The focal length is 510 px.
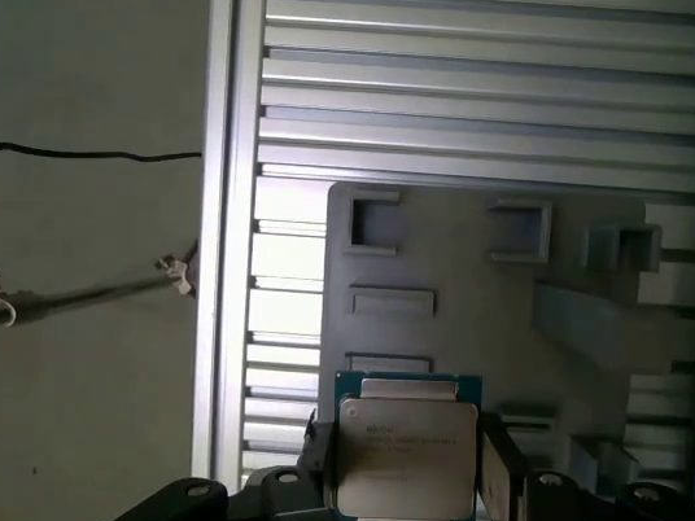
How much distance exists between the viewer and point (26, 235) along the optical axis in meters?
1.233

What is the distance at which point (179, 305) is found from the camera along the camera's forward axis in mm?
1218

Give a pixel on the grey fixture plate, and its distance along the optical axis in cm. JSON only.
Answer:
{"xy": [470, 293], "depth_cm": 35.1}

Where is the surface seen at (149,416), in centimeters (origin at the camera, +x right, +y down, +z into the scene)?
(-47.8, 37.8, 123.5)

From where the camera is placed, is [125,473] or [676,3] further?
[125,473]

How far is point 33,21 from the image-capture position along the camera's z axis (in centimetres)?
122.0

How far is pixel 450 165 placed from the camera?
35.5 cm

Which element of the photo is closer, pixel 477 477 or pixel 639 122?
pixel 477 477

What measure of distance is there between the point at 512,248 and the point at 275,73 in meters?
0.202

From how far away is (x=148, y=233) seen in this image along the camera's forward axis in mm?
1212

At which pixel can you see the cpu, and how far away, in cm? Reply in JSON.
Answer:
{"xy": [405, 454], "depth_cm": 15.4}

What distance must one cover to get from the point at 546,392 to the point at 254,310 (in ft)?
0.702

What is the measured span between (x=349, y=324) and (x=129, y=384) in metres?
1.055

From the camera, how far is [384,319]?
0.353 m

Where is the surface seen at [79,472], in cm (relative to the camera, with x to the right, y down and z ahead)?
(-66.2, 52.4, 125.6)

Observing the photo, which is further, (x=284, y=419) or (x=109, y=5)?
(x=109, y=5)

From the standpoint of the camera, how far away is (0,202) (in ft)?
4.053

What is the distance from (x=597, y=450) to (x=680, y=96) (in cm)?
24.9

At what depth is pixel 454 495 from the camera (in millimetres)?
153
